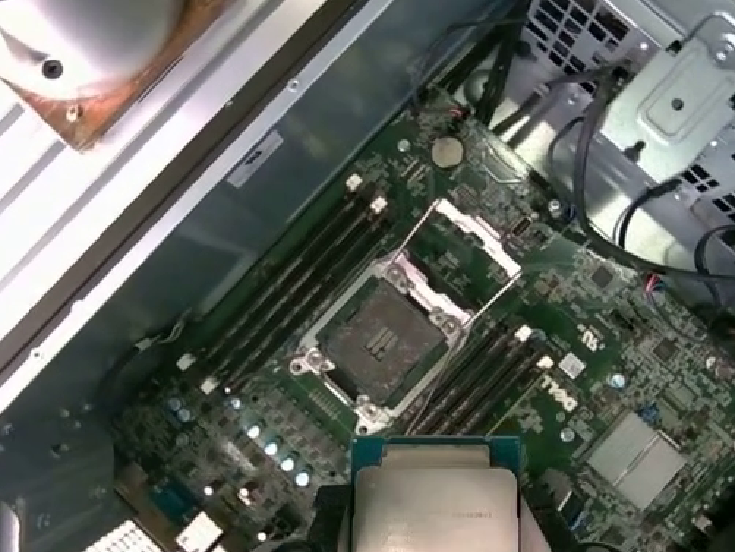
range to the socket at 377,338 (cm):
35.6
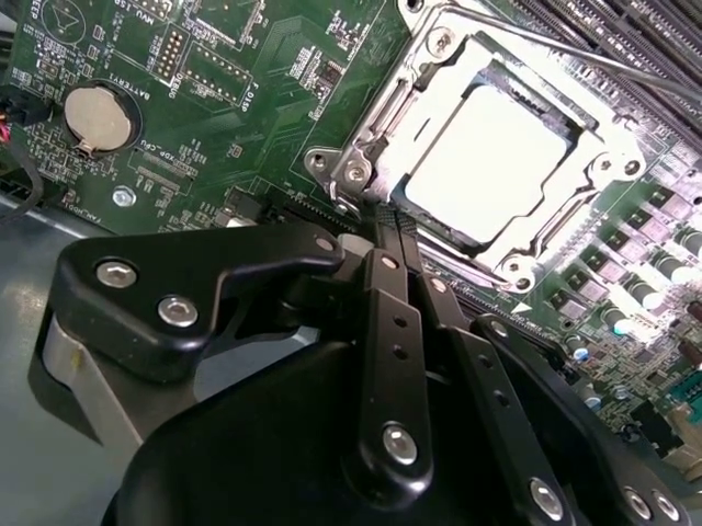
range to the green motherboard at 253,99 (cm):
13.8
